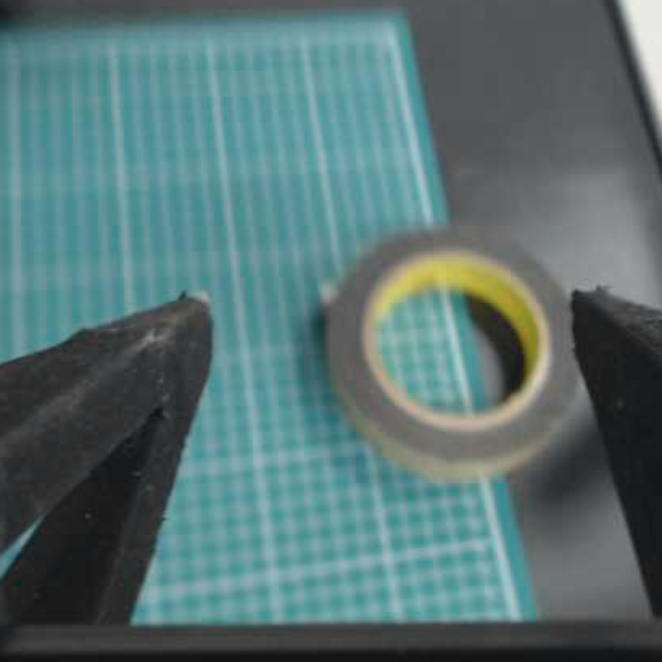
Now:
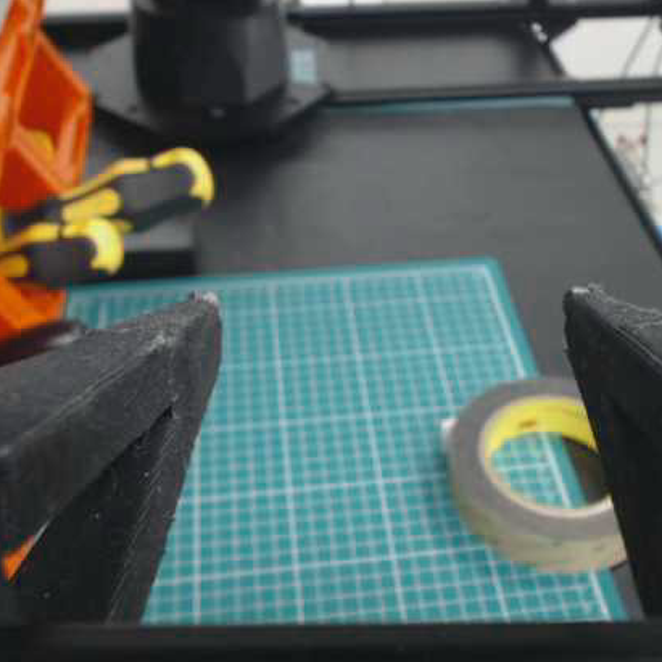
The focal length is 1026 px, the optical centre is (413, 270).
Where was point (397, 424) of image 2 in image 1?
[269, 273]
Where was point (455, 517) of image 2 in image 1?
[332, 407]
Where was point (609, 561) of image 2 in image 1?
[505, 468]
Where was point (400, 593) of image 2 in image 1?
[265, 509]
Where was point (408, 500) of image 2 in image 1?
[278, 381]
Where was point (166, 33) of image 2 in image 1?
out of view
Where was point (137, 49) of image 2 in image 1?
out of view
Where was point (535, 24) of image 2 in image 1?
out of view
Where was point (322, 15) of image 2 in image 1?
out of view
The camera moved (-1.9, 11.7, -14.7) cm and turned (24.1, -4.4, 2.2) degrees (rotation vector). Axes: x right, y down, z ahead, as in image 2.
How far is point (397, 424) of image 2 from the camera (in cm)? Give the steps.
Match in image 1: (269, 273)
Lens distortion: small
Without the rotation = (269, 273) rotated by (-24.1, 4.4, -2.2) degrees = (349, 735)
Shift in y = 735 - 424 = 311 px
Pixels from centre = 735 - 270 = 465 px
Depth = (focal length * move down - pixels from centre * move ahead) / shift = (1026 * 11.7 - 465 * (-14.7)) / 311 = (12004.2 - (-6835.5)) / 311 = 18839.7 / 311 = 60.6 cm
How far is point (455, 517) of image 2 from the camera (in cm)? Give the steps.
Match in image 1: (332, 407)
Lens distortion: small
Without the rotation = (332, 407) rotated by (-24.1, 4.4, -2.2) degrees = (421, 905)
Shift in y = 905 - 517 = 388 px
Pixels from centre = 905 - 270 = 635 px
Depth = (focal length * move down - pixels from centre * move ahead) / shift = (1026 * 11.7 - 635 * (-14.7)) / 388 = (12004.2 - (-9334.5)) / 388 = 21338.7 / 388 = 55.0 cm
